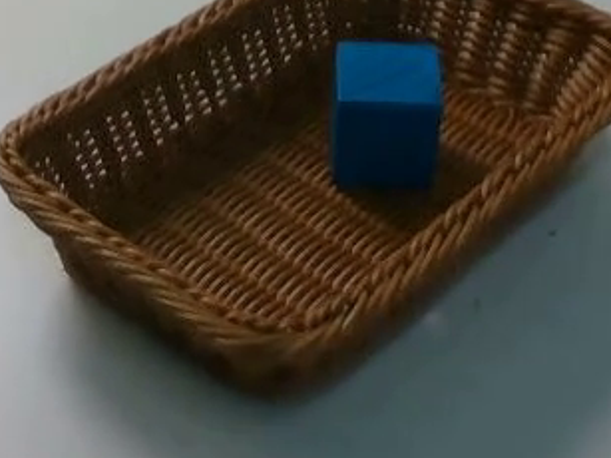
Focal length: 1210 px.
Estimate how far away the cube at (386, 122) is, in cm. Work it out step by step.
Real size ≈ 7.4 cm
Endpoints: (386, 42), (386, 188)
Size in the image = 188 - 42 = 146 px
Distance from the camera = focal length × real size / size in the image = 1210 × 7.4 / 146 = 61.3 cm
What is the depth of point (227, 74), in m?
0.650
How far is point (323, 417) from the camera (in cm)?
52.6
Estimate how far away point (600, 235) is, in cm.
60.4
